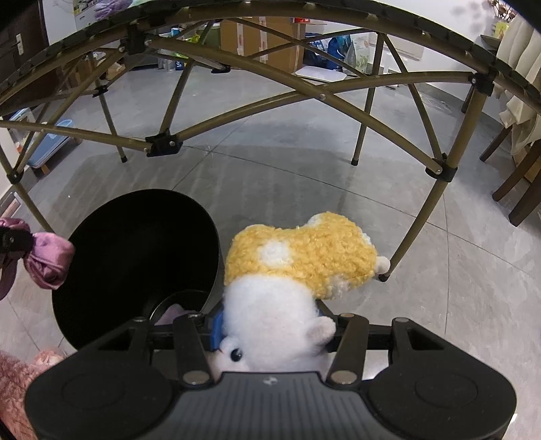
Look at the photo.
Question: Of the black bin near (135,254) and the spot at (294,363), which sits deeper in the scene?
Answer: The black bin near (135,254).

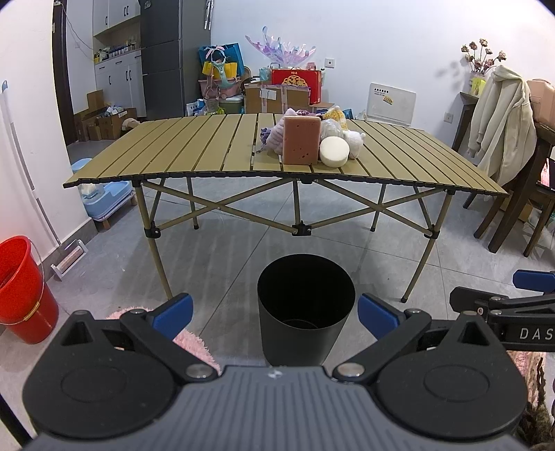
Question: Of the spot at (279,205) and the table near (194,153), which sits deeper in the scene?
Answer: The spot at (279,205).

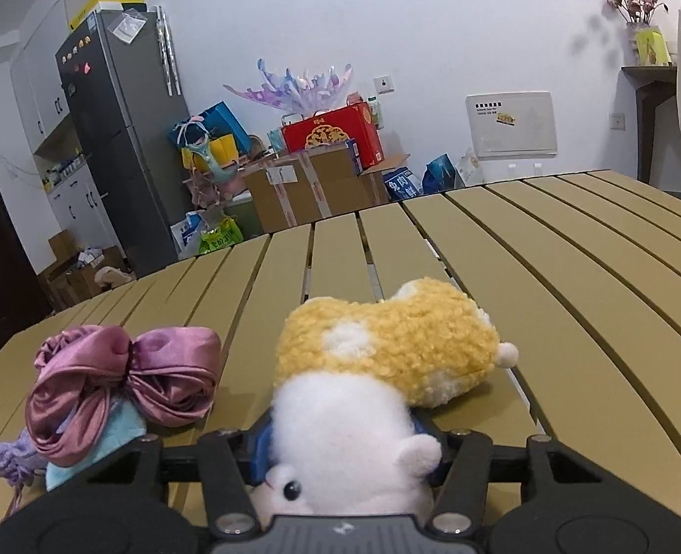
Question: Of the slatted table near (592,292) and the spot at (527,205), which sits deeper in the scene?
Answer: The spot at (527,205).

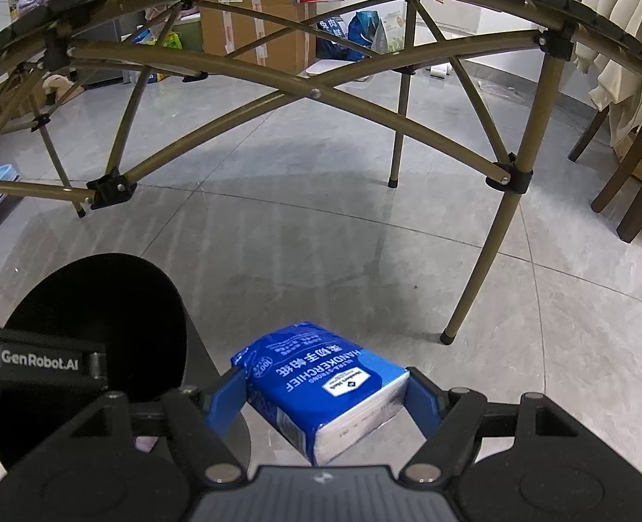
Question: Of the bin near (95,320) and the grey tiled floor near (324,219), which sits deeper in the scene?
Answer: The grey tiled floor.

